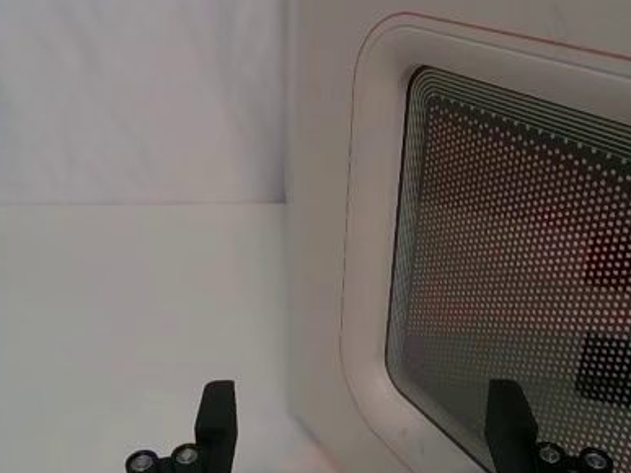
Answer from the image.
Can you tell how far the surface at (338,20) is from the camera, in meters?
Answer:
Its depth is about 0.221 m.
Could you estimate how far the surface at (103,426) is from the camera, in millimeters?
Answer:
I'd say 336 mm.
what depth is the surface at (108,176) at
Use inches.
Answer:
Estimated at 21.8 in.
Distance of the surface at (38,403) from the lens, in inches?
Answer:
The camera is 13.7 in from the surface at (38,403).
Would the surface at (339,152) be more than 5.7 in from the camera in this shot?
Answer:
Yes.
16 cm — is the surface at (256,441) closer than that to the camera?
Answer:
No.
